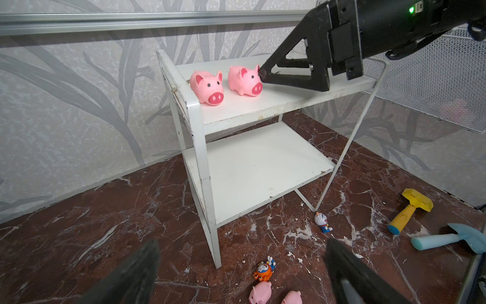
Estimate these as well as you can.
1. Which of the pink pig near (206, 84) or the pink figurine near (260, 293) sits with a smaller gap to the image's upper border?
The pink pig.
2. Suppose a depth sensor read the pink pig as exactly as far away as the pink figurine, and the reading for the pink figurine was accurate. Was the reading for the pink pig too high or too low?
Too high.
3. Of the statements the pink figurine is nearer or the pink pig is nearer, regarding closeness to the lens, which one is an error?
The pink figurine is nearer.
